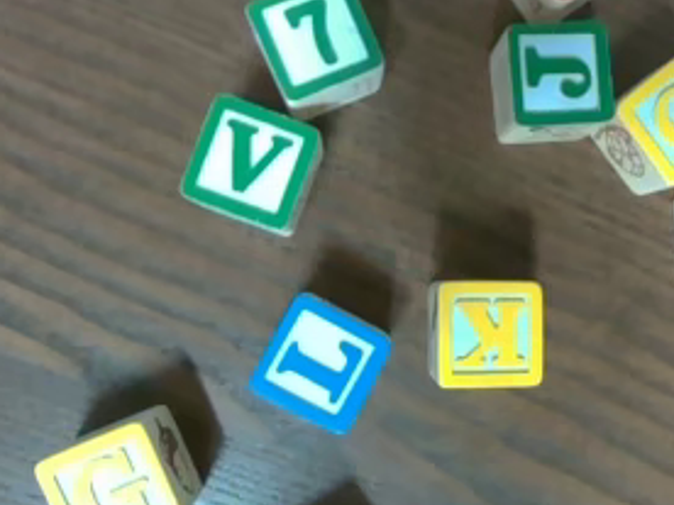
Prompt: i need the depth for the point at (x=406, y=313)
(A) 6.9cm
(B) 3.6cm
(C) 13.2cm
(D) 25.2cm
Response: (D)

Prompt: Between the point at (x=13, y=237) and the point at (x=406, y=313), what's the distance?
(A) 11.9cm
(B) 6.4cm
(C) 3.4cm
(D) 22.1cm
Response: (A)

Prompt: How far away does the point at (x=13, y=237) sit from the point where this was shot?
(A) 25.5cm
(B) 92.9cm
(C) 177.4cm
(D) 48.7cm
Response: (A)

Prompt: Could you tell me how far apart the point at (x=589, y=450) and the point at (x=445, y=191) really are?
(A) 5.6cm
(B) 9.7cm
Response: (B)

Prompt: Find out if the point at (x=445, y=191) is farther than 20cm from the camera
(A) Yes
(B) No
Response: (A)

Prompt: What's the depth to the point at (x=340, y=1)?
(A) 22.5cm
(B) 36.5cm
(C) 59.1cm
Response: (A)

